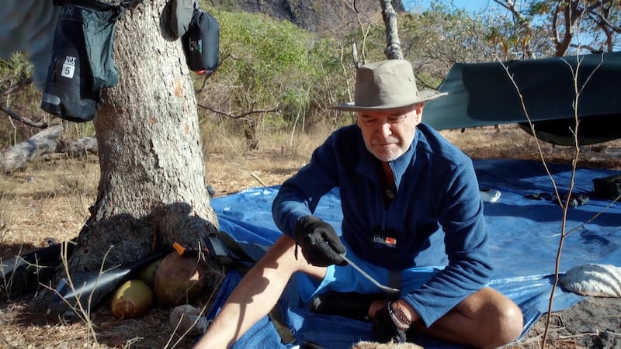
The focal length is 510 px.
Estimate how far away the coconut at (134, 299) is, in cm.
246.3
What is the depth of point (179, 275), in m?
2.508
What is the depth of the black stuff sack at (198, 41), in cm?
289.6
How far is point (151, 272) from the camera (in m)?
2.650
